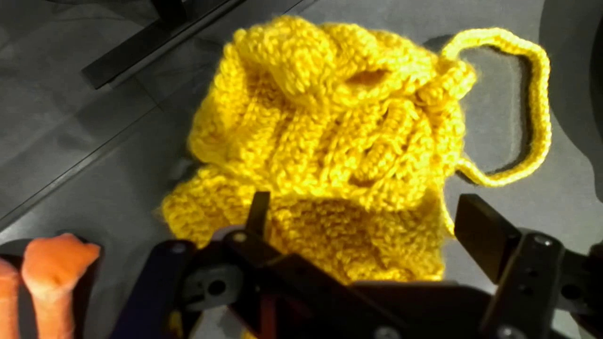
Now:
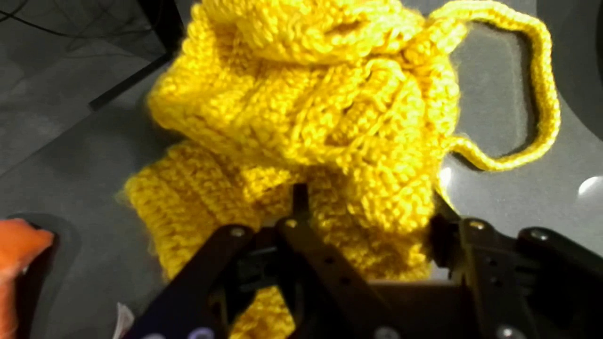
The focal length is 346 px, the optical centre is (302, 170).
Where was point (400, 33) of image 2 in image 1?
[417, 79]
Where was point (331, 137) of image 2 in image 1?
[353, 176]
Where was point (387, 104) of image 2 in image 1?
[403, 147]
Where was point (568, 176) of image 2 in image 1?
[553, 188]
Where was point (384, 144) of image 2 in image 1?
[401, 187]
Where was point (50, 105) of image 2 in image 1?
[40, 71]
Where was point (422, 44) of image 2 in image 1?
[435, 89]
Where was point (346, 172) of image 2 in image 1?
[367, 210]
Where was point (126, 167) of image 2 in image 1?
[161, 185]
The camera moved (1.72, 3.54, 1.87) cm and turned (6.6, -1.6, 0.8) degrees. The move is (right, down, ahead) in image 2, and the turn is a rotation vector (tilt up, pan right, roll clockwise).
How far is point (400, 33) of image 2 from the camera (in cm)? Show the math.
Match in image 1: (417, 79)
Lens distortion: small
Corrected for the turn = (417, 79) rotated by (-6.6, 1.6, -0.8) degrees = (424, 118)
Parallax in y = 118 − 33 = 85 px
Pixels from centre = 118 − 170 = -52 px
Depth = (focal length × move down − pixels from centre × move ahead) ÷ parallax = (346 × 3.54 − (-52) × 1.87) ÷ 85 = (1224.84 − (-97.24)) ÷ 85 = 1322.08 ÷ 85 = 15.6 cm
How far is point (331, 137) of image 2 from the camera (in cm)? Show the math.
Match in image 1: (353, 176)
Lens distortion: small
Corrected for the turn = (353, 176) rotated by (-6.6, 1.6, -0.8) degrees = (364, 215)
Parallax in y = 215 − 137 = 78 px
Pixels from centre = 215 − 170 = 45 px
Depth = (focal length × move down − pixels from centre × move ahead) ÷ parallax = (346 × 3.54 − 45 × 1.87) ÷ 78 = (1224.84 − 84.15) ÷ 78 = 1140.69 ÷ 78 = 14.6 cm
